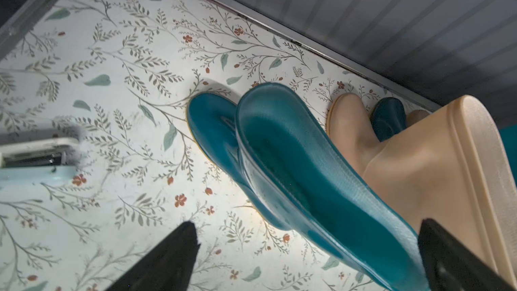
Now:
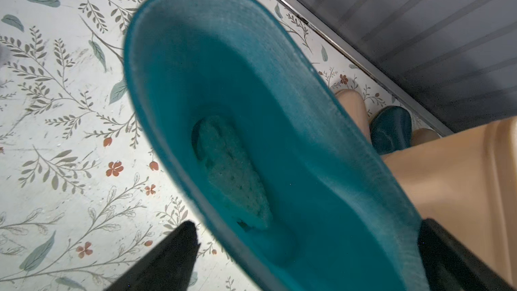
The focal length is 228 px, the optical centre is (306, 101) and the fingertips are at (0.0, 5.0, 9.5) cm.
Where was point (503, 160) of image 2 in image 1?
[459, 127]
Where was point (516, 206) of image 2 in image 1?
[472, 153]
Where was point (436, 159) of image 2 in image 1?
[421, 135]
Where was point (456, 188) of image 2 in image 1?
[436, 152]
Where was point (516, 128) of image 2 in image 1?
[464, 104]
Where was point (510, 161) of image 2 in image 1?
[463, 127]
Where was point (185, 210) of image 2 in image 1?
[240, 220]
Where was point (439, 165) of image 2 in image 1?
[423, 139]
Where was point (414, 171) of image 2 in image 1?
[409, 146]
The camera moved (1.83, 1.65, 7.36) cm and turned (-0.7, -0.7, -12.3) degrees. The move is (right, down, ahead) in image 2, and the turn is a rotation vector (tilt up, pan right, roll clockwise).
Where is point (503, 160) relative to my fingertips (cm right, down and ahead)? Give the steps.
Match in image 1: (459, 127)
Lens distortion: small
With the camera's turn undone = (459, 127) rotated by (0.7, 0.7, 12.3) degrees = (454, 157)
Parallax in x = 454 - 503 = -49 px
Pixels from centre = 454 - 306 = 148 px
Depth = (focal length · move right - pixels from centre · move ahead) / parallax = (228 · 1.83 - 148 · 7.36) / (-49) = (417.24 - 1089.28) / (-49) = -672.04 / (-49) = 13.7 cm
Right of the camera ≈ 11.9 cm
Down from the camera ≈ 3.4 cm
Offset = (right, down, depth) - fingertips = (11.9, 3.4, 13.7) - (0.0, 5.0, 9.5) = (11.9, -1.6, 4.2) cm
Would closing now pinch that exact spot? no
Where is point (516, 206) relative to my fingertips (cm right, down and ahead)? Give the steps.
Match in image 1: (472, 153)
Lens distortion: small
With the camera's turn undone = (472, 153) rotated by (0.7, 0.7, 12.3) degrees = (461, 185)
Parallax in x = 461 - 516 = -55 px
Pixels from centre = 461 - 306 = 155 px
Depth = (focal length · move right - pixels from centre · move ahead) / parallax = (228 · 1.83 - 155 · 7.36) / (-55) = (417.24 - 1140.8) / (-55) = -723.56 / (-55) = 13.2 cm
Right of the camera ≈ 12.3 cm
Down from the camera ≈ 5.6 cm
Offset = (right, down, depth) - fingertips = (12.3, 5.6, 13.2) - (0.0, 5.0, 9.5) = (12.3, 0.6, 3.7) cm
Would closing now pinch that exact spot? no
